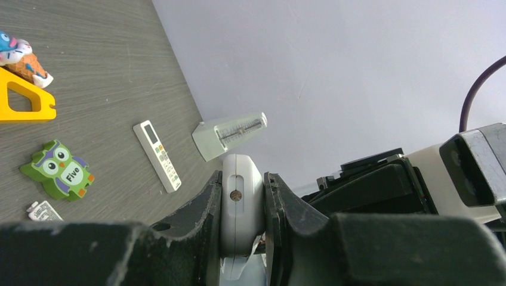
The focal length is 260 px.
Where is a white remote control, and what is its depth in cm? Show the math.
Location: (142, 129)
Edge pixels: (140, 123), (176, 189)
Size in the image = sqrt((176 - 140)^2 + (189 - 123)^2) = 75 px
True size ≈ 14.7 cm
Distance = focal length * true size / size in the image = 260 * 14.7 / 75 = 51.0 cm
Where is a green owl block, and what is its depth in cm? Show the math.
Location: (56, 169)
Edge pixels: (36, 152), (84, 192)
Size in the image = sqrt((84 - 36)^2 + (192 - 152)^2) = 62 px
True size ≈ 7.0 cm
Distance = focal length * true size / size in the image = 260 * 7.0 / 62 = 29.4 cm
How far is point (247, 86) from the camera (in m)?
0.809
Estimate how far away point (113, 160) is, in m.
0.412
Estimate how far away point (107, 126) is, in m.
0.423
